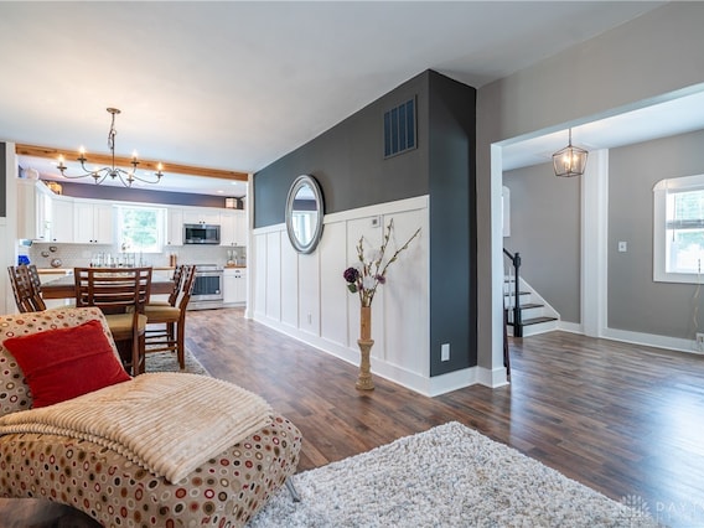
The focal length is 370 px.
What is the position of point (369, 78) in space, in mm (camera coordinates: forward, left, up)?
(3060, -150, 1544)

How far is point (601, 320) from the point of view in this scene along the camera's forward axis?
4.86 meters

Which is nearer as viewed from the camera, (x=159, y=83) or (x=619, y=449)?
(x=619, y=449)

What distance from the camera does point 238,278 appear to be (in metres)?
8.04

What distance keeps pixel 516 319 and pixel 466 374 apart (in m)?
2.15

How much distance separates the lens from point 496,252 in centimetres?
312

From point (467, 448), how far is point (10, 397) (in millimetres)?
2182

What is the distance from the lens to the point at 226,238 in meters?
8.37

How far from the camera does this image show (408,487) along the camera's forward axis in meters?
1.70

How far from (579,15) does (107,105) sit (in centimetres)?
398

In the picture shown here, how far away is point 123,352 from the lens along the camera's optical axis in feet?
10.5

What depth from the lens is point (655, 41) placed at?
2.18 meters

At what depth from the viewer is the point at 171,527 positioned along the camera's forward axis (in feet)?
3.60

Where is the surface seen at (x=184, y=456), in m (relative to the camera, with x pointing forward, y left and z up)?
(1.19, 0.54, -0.62)

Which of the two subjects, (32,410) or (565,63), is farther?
(565,63)

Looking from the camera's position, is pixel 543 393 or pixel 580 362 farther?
pixel 580 362

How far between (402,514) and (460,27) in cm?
277

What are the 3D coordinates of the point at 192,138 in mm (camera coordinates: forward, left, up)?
(4537, 1961, 1549)

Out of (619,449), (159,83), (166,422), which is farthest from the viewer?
(159,83)

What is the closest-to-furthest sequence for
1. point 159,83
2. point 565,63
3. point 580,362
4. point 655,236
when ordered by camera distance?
point 565,63, point 159,83, point 580,362, point 655,236

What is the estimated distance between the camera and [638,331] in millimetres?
4557

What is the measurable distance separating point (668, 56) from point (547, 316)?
4.03m

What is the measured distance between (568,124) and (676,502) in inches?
90.9
